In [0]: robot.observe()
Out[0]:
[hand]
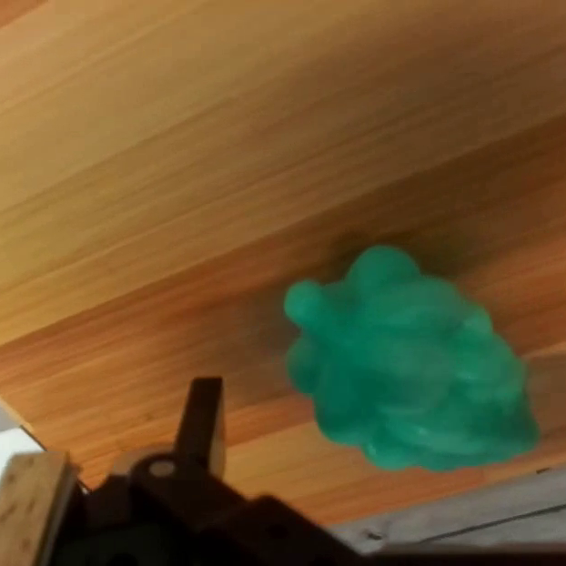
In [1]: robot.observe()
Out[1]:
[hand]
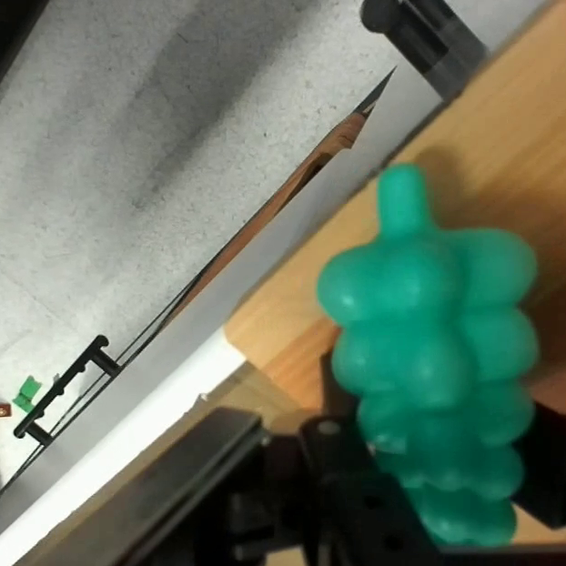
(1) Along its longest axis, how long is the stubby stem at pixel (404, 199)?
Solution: 1.4 cm
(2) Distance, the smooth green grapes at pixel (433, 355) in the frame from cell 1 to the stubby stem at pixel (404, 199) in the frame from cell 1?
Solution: 3.2 cm
